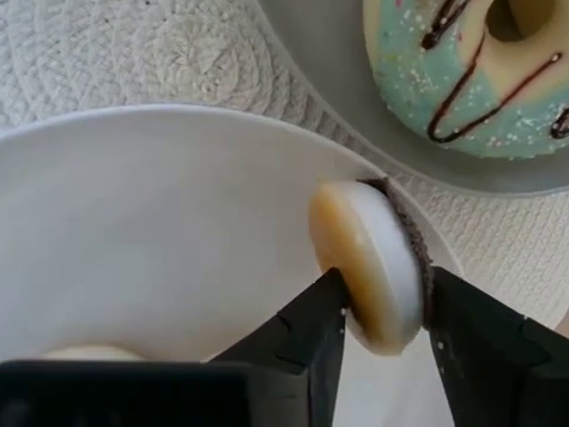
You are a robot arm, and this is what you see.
Query: pointing at the grey plate located at x=346, y=103: required horizontal and vertical move
In inches, please.
Result: 0.3 in to the left / 1.8 in up.
Query: Along the tool's pointing axis, how far past the tip is the grey plate located at x=346, y=103 in inches?
Result: 0.9 in.
Query: Right or left: which way to slide the gripper toward the white plate located at x=131, y=223?
Result: Left.
Query: how far from the small donut are the gripper tips right now
In inches, please.
Result: 0.9 in.
Query: Based on the wrist camera, what up or down move of the end effector aligns it with the white plate located at x=131, y=223 in inches?
Result: 0.6 in up.
